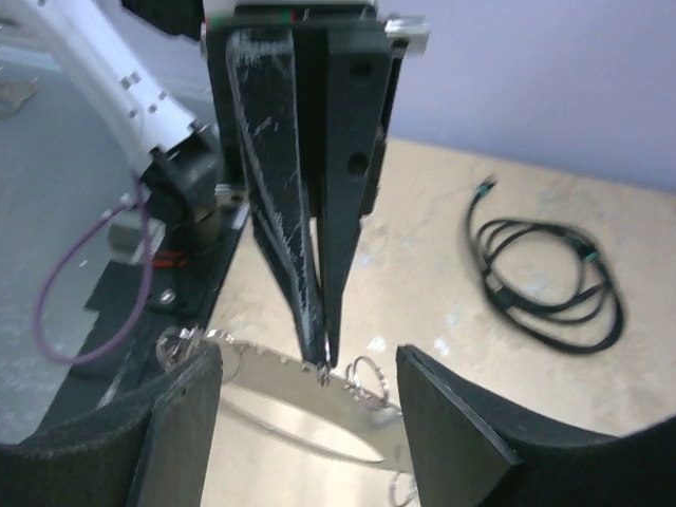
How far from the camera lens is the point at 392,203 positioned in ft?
2.023

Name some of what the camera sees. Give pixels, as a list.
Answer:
- keyring [282, 383]

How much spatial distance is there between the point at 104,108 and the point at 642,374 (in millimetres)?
610

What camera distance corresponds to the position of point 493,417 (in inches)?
3.21

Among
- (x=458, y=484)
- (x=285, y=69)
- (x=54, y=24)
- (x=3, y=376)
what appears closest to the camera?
(x=458, y=484)

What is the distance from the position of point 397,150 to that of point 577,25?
0.859 ft

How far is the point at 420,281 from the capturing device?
54.6cm

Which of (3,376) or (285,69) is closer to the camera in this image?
(285,69)

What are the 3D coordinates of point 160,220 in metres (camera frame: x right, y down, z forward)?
(-0.180, -0.034, 0.455)

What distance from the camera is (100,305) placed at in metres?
0.469

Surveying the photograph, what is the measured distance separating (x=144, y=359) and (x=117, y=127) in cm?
22.4

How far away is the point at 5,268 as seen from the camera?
0.482 meters

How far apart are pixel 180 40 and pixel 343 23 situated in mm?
619

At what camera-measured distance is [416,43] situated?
16.4 cm

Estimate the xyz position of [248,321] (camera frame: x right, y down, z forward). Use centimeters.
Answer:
(-9.7, 7.3, 49.0)

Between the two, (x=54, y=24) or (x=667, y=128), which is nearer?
(x=54, y=24)

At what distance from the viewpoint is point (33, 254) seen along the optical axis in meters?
0.497

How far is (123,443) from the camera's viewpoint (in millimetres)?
70
